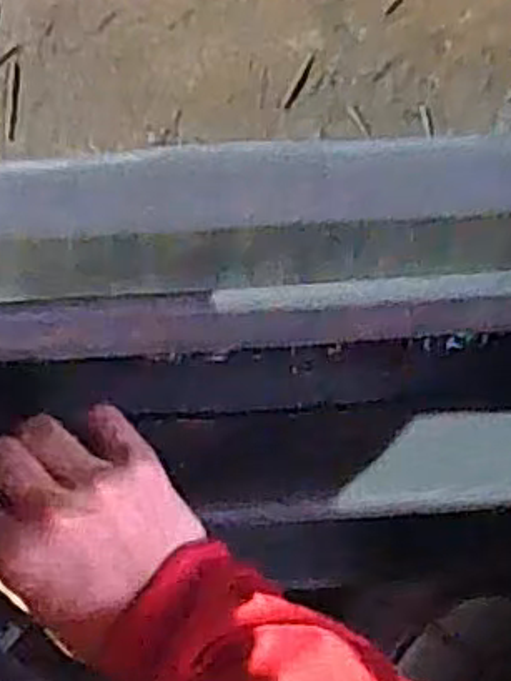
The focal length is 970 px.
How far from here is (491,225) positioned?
45.4cm

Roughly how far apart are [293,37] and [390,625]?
1.507 ft

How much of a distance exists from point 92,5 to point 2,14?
7.0 centimetres

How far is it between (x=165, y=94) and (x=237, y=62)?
0.201ft

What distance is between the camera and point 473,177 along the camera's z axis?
446 mm

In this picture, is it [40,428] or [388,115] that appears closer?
[40,428]

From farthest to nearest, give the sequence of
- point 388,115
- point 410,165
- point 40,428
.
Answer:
point 388,115
point 410,165
point 40,428

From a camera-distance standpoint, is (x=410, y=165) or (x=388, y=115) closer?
(x=410, y=165)

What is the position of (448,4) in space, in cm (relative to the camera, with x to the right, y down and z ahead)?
(15.2, -26.0, 79.6)

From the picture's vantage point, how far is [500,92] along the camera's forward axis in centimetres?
77.6

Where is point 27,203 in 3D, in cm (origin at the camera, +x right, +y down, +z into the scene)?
(-10.3, -6.0, 45.2)

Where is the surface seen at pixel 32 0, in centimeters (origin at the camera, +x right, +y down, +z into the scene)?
(-17.3, -26.1, 79.9)

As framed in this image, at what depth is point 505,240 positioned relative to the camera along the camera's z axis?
17.99 inches

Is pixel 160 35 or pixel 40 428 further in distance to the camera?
pixel 160 35

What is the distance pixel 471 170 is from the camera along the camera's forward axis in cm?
44.5

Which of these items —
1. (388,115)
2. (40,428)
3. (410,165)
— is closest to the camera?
(40,428)

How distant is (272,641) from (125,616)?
0.192ft

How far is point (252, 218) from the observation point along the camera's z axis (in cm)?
45.2

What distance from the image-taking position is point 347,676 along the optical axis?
0.33 metres

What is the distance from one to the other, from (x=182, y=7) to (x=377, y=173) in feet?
1.36

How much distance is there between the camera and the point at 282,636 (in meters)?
0.35

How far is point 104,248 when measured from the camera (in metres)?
0.46

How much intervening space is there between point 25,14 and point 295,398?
476 millimetres
